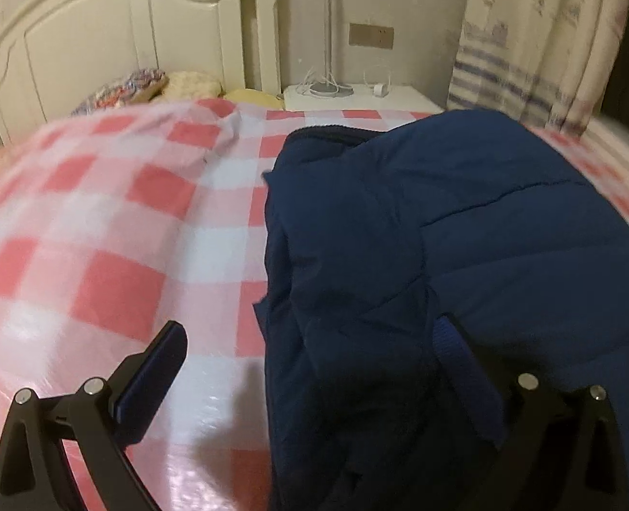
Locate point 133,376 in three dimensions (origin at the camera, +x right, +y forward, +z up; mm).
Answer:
(-52, 69, -36)

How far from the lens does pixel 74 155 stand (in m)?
0.219

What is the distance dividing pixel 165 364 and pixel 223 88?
105.0 centimetres

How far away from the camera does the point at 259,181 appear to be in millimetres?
274

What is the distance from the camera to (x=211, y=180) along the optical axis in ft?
0.887

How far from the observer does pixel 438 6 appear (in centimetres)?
74.3

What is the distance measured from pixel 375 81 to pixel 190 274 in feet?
3.545

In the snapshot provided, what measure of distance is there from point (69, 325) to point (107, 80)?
1.129 m

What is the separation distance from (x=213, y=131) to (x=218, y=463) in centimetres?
32.5

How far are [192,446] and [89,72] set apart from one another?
1.260 m

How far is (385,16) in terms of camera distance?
78.4cm

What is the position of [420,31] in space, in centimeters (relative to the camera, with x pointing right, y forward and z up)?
(40.8, 83.1, 83.4)

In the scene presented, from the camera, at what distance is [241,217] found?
0.240 m

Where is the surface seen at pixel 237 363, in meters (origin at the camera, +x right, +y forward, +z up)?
(-0.044, 0.159, -0.063)

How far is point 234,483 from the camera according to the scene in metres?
0.113

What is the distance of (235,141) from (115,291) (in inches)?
9.13

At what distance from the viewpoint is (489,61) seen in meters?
0.649

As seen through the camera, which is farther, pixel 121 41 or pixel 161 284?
pixel 121 41

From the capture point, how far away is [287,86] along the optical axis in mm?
953

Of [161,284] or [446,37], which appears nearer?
[161,284]

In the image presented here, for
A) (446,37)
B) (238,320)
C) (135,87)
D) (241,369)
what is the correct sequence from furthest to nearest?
(446,37) → (135,87) → (238,320) → (241,369)

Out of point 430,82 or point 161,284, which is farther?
point 430,82

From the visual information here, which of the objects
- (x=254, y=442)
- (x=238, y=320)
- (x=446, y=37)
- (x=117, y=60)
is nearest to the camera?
(x=254, y=442)
